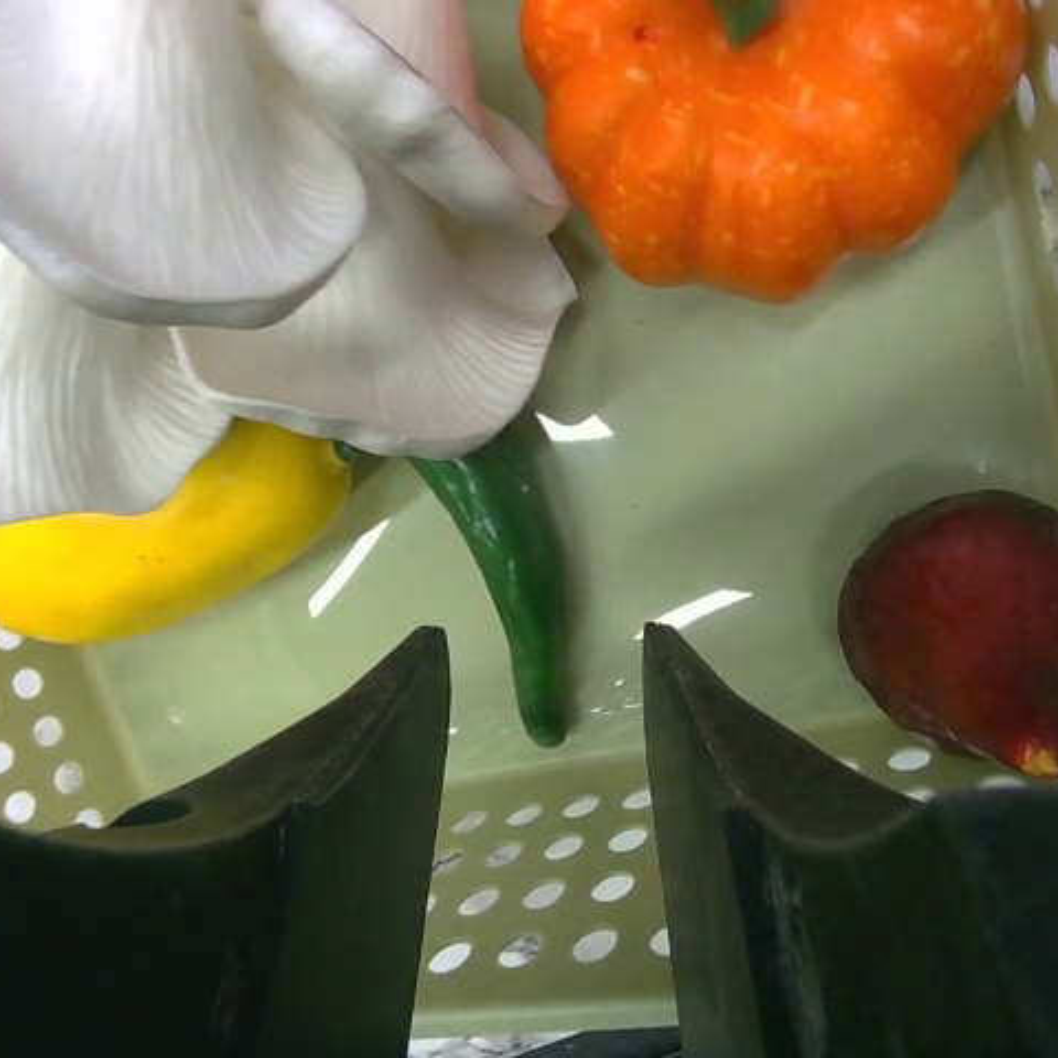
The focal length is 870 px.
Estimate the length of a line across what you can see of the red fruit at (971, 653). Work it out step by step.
True span ≈ 4.8 cm
Edge pixels: (933, 741), (1038, 504)
Span in the image = √((1038 - 933)² + (741 - 504)²) = 259 px
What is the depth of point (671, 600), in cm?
20.4
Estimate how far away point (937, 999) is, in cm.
3.5
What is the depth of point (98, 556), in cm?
18.1
